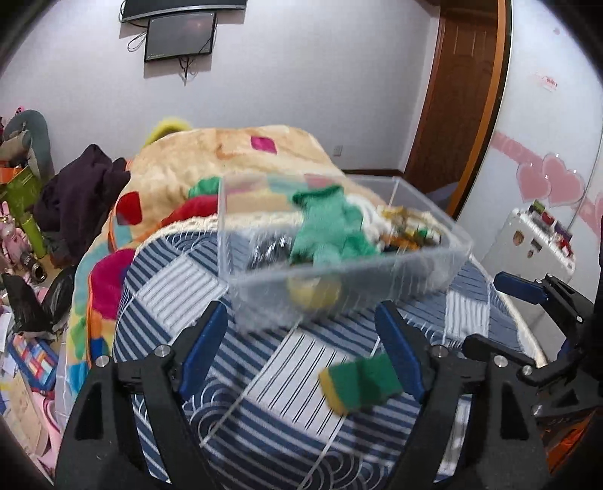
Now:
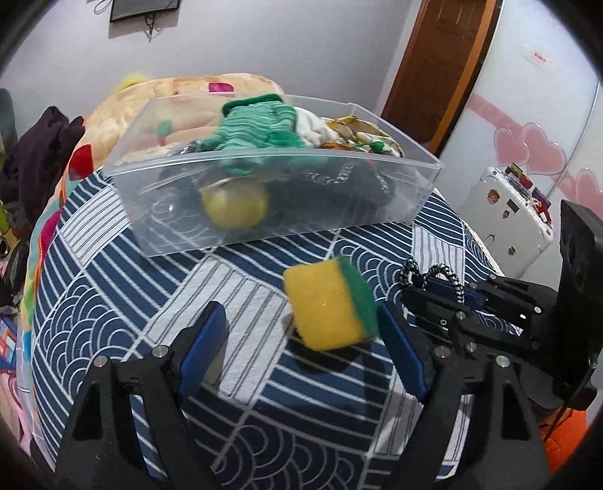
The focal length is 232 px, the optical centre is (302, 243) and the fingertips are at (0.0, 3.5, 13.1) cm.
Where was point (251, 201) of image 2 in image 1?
[333, 291]
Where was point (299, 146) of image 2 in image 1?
[369, 249]
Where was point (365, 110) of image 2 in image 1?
[407, 188]
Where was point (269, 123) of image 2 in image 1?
[343, 225]
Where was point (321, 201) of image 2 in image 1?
[379, 281]
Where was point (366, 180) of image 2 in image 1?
[414, 265]
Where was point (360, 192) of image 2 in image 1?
[409, 273]
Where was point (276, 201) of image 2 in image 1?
[346, 284]
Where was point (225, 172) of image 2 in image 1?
[317, 275]
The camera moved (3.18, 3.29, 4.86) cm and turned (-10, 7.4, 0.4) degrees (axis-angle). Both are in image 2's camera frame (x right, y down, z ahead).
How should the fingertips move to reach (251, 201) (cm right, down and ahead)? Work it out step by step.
Match in image 1: (333, 291)
Lens distortion: small
Without the rotation = (333, 291) rotated by (10, -7.4, -0.4) degrees = (303, 249)
Shift in x = 303 - 251 = 52 px
Pixels from centre = 303 - 302 = 1 px
Depth = (focal length * move right - pixels from centre * move ahead) / shift = (232 * 3.18 - 1 * 4.86) / 52 = (737.76 - 4.86) / 52 = 732.9 / 52 = 14.1 cm
Right of the camera = (x - centre x) * depth / focal length = (251 - 302) * 14.1 / 232 = -3.1 cm
Down from the camera = (y - centre y) * depth / focal length = (201 - 243) * 14.1 / 232 = -2.6 cm
From the fingertips = (right, down, depth) - fingertips = (-3.1, -2.6, 14.1) - (0.0, 3.5, 13.1) = (-3.1, -6.1, 1.0) cm
Between the fingers? no
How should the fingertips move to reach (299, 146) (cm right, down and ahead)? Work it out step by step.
Match in image 1: (369, 249)
Lens distortion: too large to triangulate
Depth by eye ≈ 15.0 cm
Right of the camera ≈ -0.2 cm
Down from the camera ≈ -6.7 cm
From the fingertips = (right, down, depth) - fingertips = (-0.2, -6.7, 15.0) - (0.0, 3.5, 13.1) = (-0.2, -10.2, 1.9) cm
Between the fingers? no
